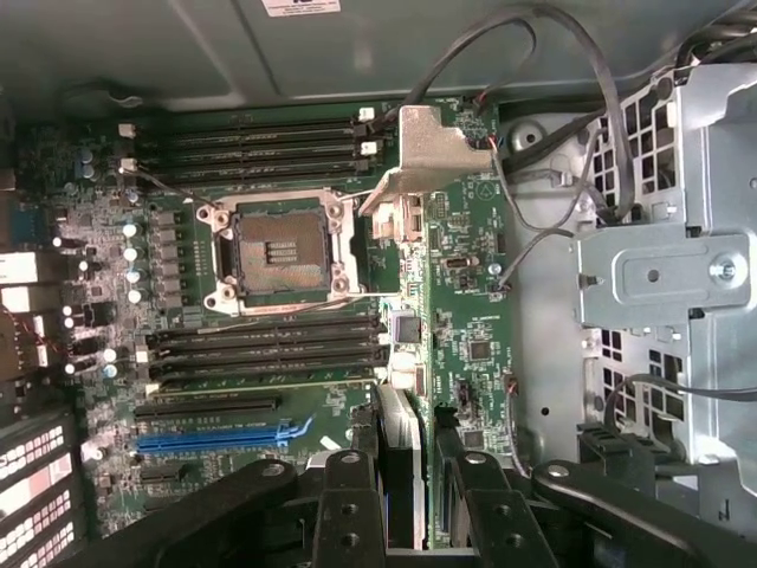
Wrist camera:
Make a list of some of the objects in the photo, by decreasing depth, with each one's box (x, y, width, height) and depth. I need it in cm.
- black ram slot: [140, 463, 48, 21]; 29.5 cm
- black ram slot: [155, 315, 225, 27]; 29.3 cm
- black ram slot: [154, 342, 221, 26]; 29.3 cm
- black ram slot: [157, 329, 221, 28]; 29.3 cm
- black ram slot: [134, 396, 146, 25]; 29.1 cm
- black ram slot: [161, 162, 208, 26]; 28.9 cm
- black ram slot: [140, 118, 212, 23]; 28.9 cm
- green motherboard: [18, 102, 493, 435]; 28.9 cm
- blue expansion slot: [136, 417, 177, 37]; 28.7 cm
- black cable: [474, 20, 64, 94]; 27.3 cm
- silver metal bracket: [572, 224, 179, 105]; 22.0 cm
- black cable: [700, 33, 57, 31]; 21.7 cm
- black cable: [603, 374, 154, 59]; 20.1 cm

